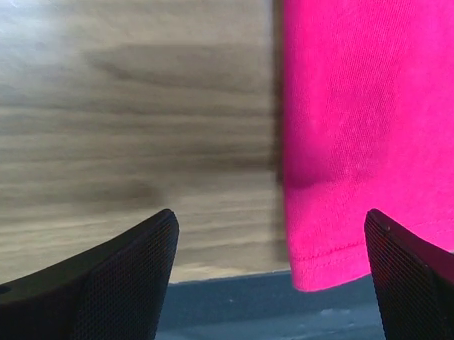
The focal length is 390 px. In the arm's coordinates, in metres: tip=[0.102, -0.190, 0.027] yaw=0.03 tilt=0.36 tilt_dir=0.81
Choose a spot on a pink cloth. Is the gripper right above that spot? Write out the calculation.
Pink cloth: at (443, 51)
Spot straight below the gripper: (258, 184)
Error right in the picture: about 0.073 m
Error up in the picture: about 0.051 m
Picture right, in the arm's axes = (cos(yaw), sin(yaw)) = (cos(0.03), sin(0.03)) = (1.000, 0.030)
Picture up, in the arm's axes = (-sin(yaw), cos(yaw)) = (-0.030, 1.000)
Move = error right * picture right + error up * picture up = 0.073 * (1.000, 0.030) + 0.051 * (-0.030, 1.000) = (0.071, 0.053) m
Target = tip + move = (0.102, -0.190) + (0.071, 0.053) = (0.173, -0.137) m
Length of the move = sqrt(0.071^2 + 0.053^2) = 0.089 m
Lined up (within 0.02 m)? 0.089 >= 0.02, so no
